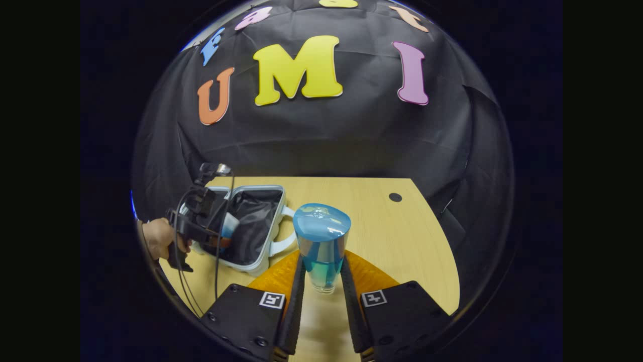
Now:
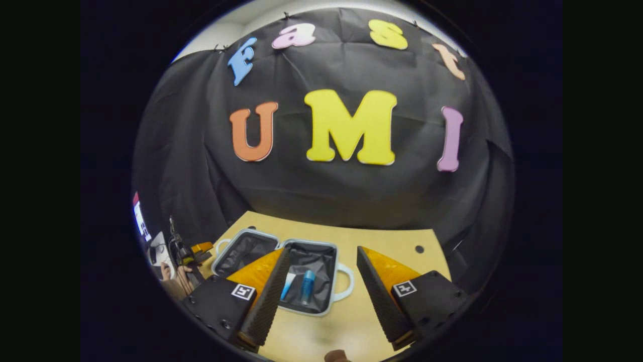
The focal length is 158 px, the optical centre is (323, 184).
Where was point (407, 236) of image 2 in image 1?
[378, 183]
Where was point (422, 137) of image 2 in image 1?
[373, 68]
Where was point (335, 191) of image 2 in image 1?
[287, 134]
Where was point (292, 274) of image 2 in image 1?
[235, 223]
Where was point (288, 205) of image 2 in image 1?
[246, 160]
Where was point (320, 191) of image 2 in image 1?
[272, 137]
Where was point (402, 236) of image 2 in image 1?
[372, 183]
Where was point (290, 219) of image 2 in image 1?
[249, 175]
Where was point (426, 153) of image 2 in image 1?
[380, 83]
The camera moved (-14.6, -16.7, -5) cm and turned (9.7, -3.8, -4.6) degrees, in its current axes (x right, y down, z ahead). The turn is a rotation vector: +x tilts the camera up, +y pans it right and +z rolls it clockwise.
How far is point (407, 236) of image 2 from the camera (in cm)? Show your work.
Same point in image 1: (378, 183)
Lens distortion: too large to triangulate
Depth ≈ 64.9 cm
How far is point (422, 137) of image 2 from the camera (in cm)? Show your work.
Same point in image 1: (373, 68)
Lens distortion: too large to triangulate
Depth ≈ 49.8 cm
